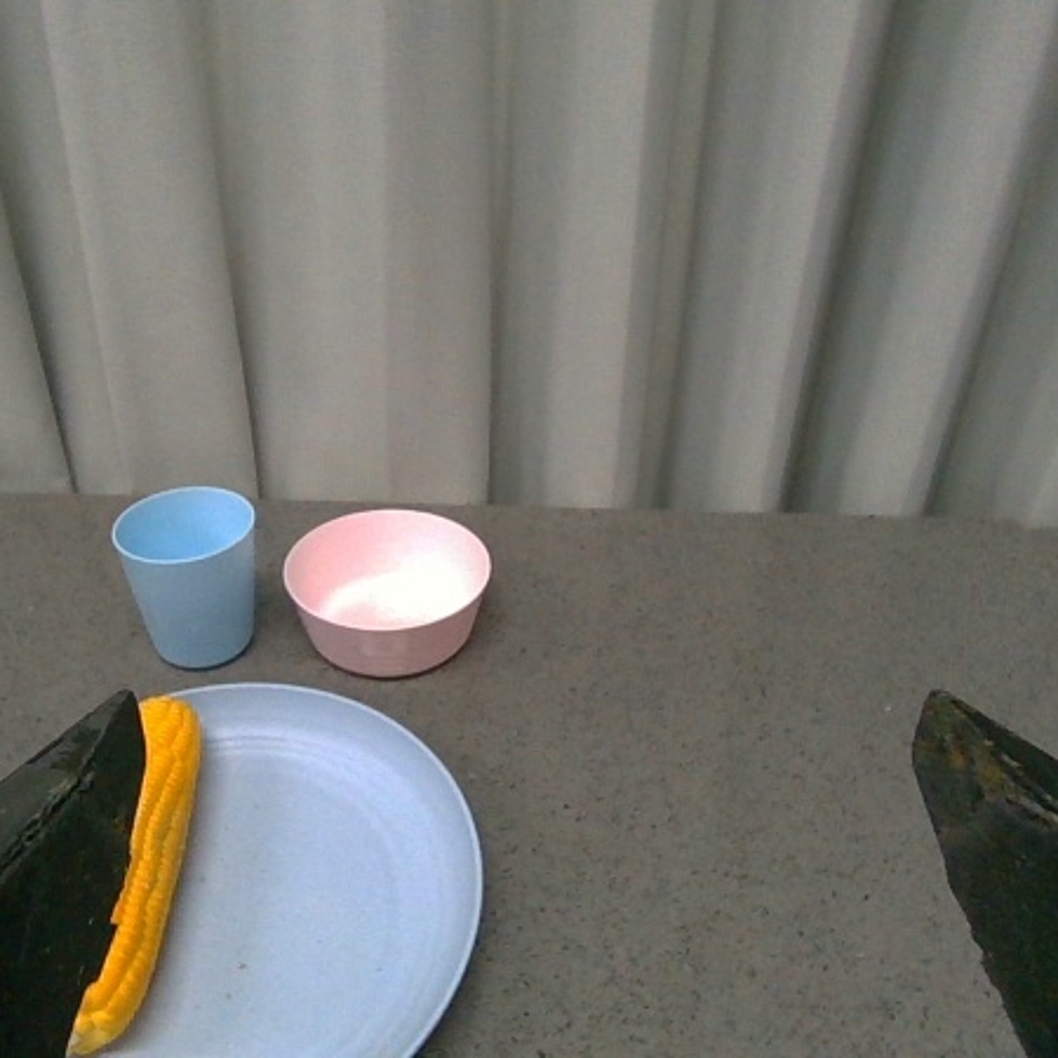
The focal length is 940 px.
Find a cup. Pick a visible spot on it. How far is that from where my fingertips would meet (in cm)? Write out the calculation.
Where the fingertips would meet: pixel (507, 715), depth ≈ 10.0 cm
Cup: pixel (193, 588), depth ≈ 49.5 cm
Forward = object depth - fingertip depth = 49.5 - 10.0 = 39.5 cm
Right of the fingertips ≈ -13.5 cm
Down from the fingertips ≈ 2.2 cm
Straight-line distance = √(forward² + right² + down²) = √(39.5² + (-13.5)² + 2.2²) = 41.8 cm
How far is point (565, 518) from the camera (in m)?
0.674
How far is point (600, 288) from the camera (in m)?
0.607
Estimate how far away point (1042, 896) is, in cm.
7.9
